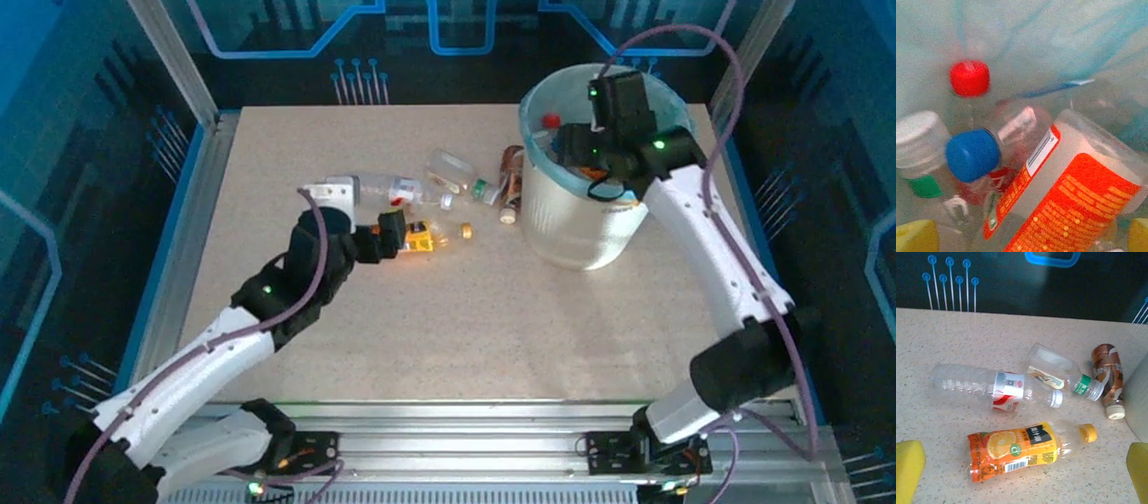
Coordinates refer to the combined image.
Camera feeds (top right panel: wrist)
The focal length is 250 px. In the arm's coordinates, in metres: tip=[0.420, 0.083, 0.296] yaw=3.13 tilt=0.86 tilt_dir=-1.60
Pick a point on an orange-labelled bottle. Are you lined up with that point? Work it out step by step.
Orange-labelled bottle: at (1073, 220)
Where the gripper would land if lowered vertically: (1031, 235)
Gap right in the picture ≈ 0.020 m
Gap up in the picture ≈ 0.007 m
Picture right, in the arm's axes = (cos(yaw), sin(yaw)) = (cos(3.13), sin(3.13)) = (-1.000, 0.012)
Picture up, in the arm's axes = (-sin(yaw), cos(yaw)) = (-0.012, -1.000)
Move = gap right · picture right + gap up · picture up = 0.020 · (-1.000, 0.012) + 0.007 · (-0.012, -1.000) = (-0.020, -0.007) m
Goal = tip + move = (0.420, 0.083) + (-0.020, -0.007) = (0.400, 0.076) m
Length of the move = √((-0.020)² + (-0.007)²) = 0.021 m
Lined up (within 0.02 m)? 0.021 ≥ 0.02, so no
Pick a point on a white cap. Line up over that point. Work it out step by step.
White cap: at (915, 138)
Where the gripper would land if lowered vertically: (1031, 235)
Gap right in the picture ≈ -0.068 m
Gap up in the picture ≈ 0.054 m
Picture right, in the arm's axes = (cos(yaw), sin(yaw)) = (cos(3.13), sin(3.13)) = (-1.000, 0.012)
Picture up, in the arm's axes = (-sin(yaw), cos(yaw)) = (-0.012, -1.000)
Move = gap right · picture right + gap up · picture up = -0.068 · (-1.000, 0.012) + 0.054 · (-0.012, -1.000) = (0.067, -0.055) m
Goal = tip + move = (0.420, 0.083) + (0.067, -0.055) = (0.487, 0.028) m
Length of the move = √(0.067² + (-0.055)²) = 0.087 m
Already lined up (within 0.02 m)? 0.087 ≥ 0.02, so no
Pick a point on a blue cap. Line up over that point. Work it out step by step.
Blue cap: at (972, 155)
Where the gripper would land if lowered vertically: (1031, 235)
Gap right in the picture ≈ -0.034 m
Gap up in the picture ≈ 0.044 m
Picture right, in the arm's axes = (cos(yaw), sin(yaw)) = (cos(3.13), sin(3.13)) = (-1.000, 0.012)
Picture up, in the arm's axes = (-sin(yaw), cos(yaw)) = (-0.012, -1.000)
Move = gap right · picture right + gap up · picture up = -0.034 · (-1.000, 0.012) + 0.044 · (-0.012, -1.000) = (0.033, -0.044) m
Goal = tip + move = (0.420, 0.083) + (0.033, -0.044) = (0.453, 0.039) m
Length of the move = √(0.033² + (-0.044)²) = 0.055 m
Already lined up (within 0.02 m)? 0.055 ≥ 0.02, so no
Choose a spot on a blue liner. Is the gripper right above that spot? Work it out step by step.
Blue liner: at (1132, 38)
Where the gripper would land if lowered vertically: (1031, 235)
Gap right in the picture ≈ 0.084 m
Gap up in the picture ≈ 0.151 m
Picture right, in the arm's axes = (cos(yaw), sin(yaw)) = (cos(3.13), sin(3.13)) = (-1.000, 0.012)
Picture up, in the arm's axes = (-sin(yaw), cos(yaw)) = (-0.012, -1.000)
Move = gap right · picture right + gap up · picture up = 0.084 · (-1.000, 0.012) + 0.151 · (-0.012, -1.000) = (-0.086, -0.150) m
Goal = tip + move = (0.420, 0.083) + (-0.086, -0.150) = (0.334, -0.067) m
Length of the move = √((-0.086)² + (-0.150)²) = 0.173 m
Lined up (within 0.02 m)? 0.173 ≥ 0.02, so no
